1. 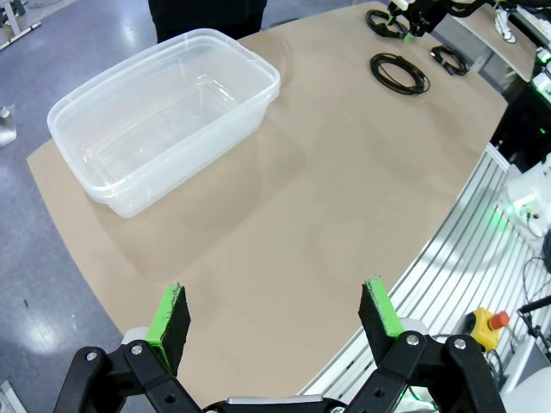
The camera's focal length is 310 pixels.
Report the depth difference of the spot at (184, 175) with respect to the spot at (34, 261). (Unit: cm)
-73.5 cm

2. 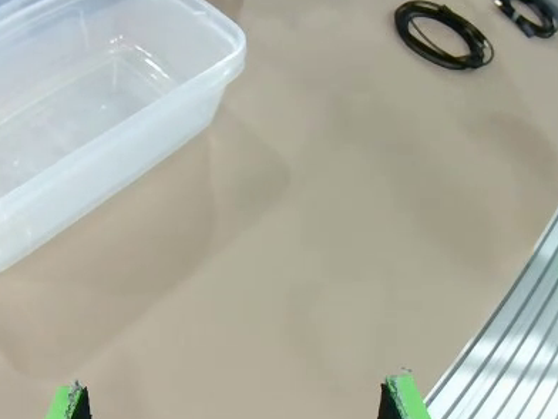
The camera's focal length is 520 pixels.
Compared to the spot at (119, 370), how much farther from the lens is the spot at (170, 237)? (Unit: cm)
7.5 cm

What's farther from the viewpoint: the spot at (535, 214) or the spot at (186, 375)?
the spot at (535, 214)

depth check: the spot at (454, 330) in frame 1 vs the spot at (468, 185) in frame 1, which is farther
the spot at (468, 185) in frame 1

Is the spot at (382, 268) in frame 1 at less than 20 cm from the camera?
no

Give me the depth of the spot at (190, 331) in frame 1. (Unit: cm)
38.5 cm

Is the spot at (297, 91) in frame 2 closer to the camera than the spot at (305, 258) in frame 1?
no

